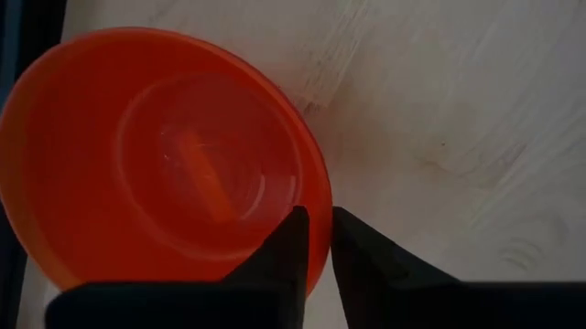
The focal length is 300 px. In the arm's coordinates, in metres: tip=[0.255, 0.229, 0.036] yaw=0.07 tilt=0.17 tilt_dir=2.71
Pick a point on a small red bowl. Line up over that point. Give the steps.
Small red bowl: at (163, 161)
Going straight down, the gripper lands at: (327, 185)
Offset right in the picture ≈ -0.076 m
Offset up in the picture ≈ 0.014 m
Picture right, in the arm's axes = (cos(yaw), sin(yaw)) = (cos(0.07), sin(0.07)) = (0.998, 0.070)
Picture up, in the arm's axes = (-sin(yaw), cos(yaw)) = (-0.070, 0.998)
Move = offset right * picture right + offset up * picture up = -0.076 * (0.998, 0.070) + 0.014 * (-0.070, 0.998) = (-0.077, 0.009) m
Goal = tip + move = (0.255, 0.229) + (-0.077, 0.009) = (0.178, 0.238) m
Distance to move = sqrt((-0.077)^2 + 0.009^2) = 0.078 m
Lined up before the move (within 0.02 m)? 0.078 >= 0.02, so no
